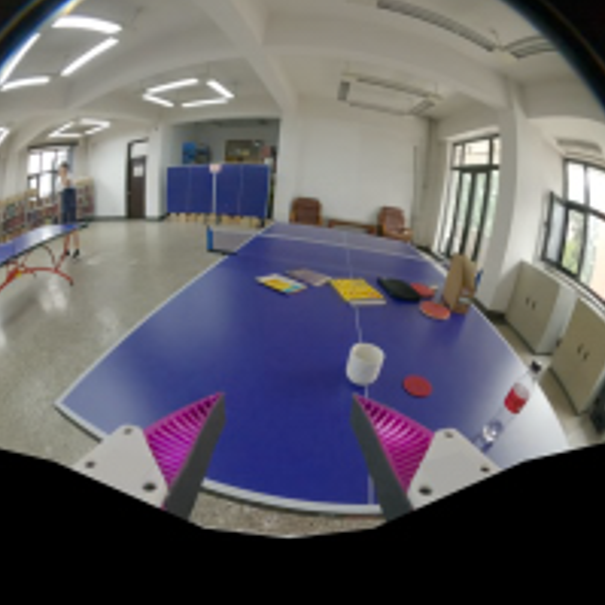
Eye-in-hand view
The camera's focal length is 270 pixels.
Give a pixel on the small white cup, and its distance along the optical axis in inches.
366,363, 25.1 inches

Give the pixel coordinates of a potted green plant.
Not visible

